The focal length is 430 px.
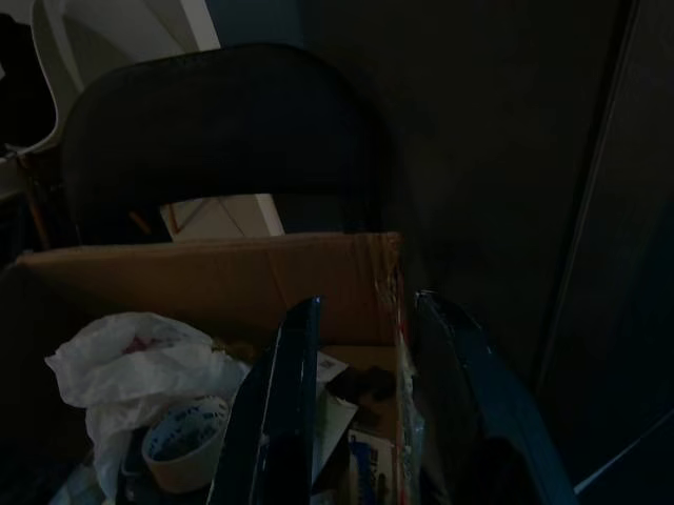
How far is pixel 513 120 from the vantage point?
0.342m

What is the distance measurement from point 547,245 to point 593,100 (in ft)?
0.449

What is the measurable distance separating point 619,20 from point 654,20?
1.7cm

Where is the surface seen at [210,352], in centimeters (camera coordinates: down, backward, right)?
(10.6, -41.9, -12.7)

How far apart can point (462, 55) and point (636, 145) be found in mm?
156

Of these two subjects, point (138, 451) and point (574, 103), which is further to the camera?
point (138, 451)

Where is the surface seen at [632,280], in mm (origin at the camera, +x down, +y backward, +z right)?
(26, -319, 219)

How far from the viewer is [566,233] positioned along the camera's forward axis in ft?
1.148

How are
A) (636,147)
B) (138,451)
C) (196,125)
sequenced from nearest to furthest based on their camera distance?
1. (636,147)
2. (138,451)
3. (196,125)

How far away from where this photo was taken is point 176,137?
1.677ft

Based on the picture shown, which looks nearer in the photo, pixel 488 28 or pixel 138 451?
pixel 488 28

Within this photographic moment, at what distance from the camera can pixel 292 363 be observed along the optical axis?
79 millimetres

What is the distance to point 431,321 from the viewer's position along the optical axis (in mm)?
93

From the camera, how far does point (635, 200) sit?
0.286 metres

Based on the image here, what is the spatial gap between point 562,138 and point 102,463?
0.481m

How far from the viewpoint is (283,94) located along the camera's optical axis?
492 mm

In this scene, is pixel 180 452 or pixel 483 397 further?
pixel 180 452

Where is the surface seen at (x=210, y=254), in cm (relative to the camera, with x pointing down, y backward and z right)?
(0.9, -43.8, -13.3)

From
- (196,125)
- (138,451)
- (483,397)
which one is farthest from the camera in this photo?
(196,125)

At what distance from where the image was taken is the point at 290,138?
49.9 centimetres

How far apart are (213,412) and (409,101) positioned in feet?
1.205

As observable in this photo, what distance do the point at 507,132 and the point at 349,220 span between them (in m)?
0.235

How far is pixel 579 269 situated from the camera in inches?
13.99
